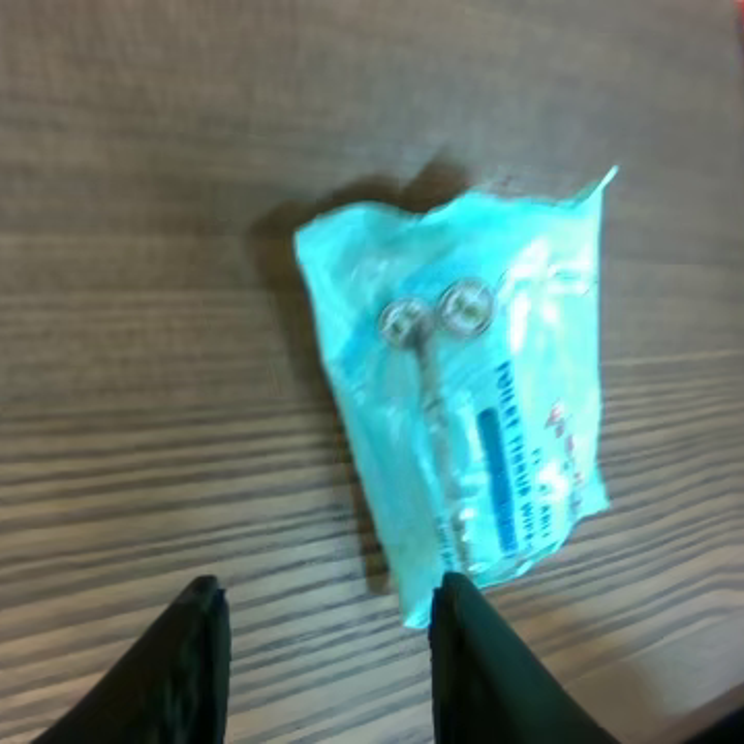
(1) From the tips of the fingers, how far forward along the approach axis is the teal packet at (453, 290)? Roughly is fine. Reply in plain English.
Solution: 0.09 m or so.
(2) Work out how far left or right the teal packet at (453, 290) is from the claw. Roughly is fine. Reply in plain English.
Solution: For the teal packet at (453, 290): 0.03 m right.
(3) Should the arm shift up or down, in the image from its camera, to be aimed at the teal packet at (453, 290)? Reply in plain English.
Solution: Up, as the camera sees it.
